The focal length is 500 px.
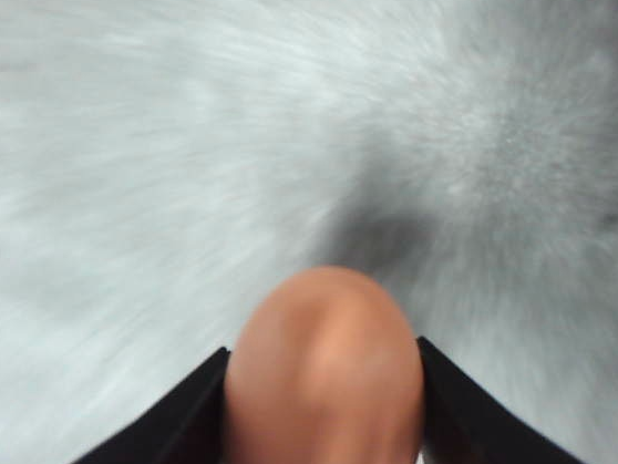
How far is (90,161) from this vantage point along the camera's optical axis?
0.17 m

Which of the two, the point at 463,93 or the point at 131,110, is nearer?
the point at 463,93

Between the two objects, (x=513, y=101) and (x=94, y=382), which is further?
(x=94, y=382)

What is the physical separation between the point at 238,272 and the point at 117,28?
0.09m

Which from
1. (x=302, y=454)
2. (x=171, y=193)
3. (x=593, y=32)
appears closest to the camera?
(x=302, y=454)

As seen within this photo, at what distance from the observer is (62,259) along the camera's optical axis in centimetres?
17.1

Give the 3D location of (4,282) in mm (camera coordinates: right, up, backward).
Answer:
(-105, -18, -176)

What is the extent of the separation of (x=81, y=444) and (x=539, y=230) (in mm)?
162

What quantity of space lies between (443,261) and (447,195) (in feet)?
0.06

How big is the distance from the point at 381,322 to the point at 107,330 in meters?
0.11

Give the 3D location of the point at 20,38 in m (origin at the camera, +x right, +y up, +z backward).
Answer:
(-0.097, 0.065, -0.171)

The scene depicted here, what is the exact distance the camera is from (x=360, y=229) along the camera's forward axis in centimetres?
14.6

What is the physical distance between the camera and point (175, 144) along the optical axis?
15.9 cm

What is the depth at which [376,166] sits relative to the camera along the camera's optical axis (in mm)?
145

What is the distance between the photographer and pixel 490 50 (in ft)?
0.45

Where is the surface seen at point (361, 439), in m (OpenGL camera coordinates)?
(0.009, -0.037, -0.087)

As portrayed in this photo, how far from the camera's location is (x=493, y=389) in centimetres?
13.9

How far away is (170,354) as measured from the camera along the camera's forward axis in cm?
16.3

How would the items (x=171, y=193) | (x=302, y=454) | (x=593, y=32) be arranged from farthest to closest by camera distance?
(x=171, y=193) > (x=593, y=32) > (x=302, y=454)

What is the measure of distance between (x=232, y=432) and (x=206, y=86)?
105 mm

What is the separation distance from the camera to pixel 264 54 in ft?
0.50

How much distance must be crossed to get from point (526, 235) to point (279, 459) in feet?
0.29

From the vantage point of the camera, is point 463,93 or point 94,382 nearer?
point 463,93
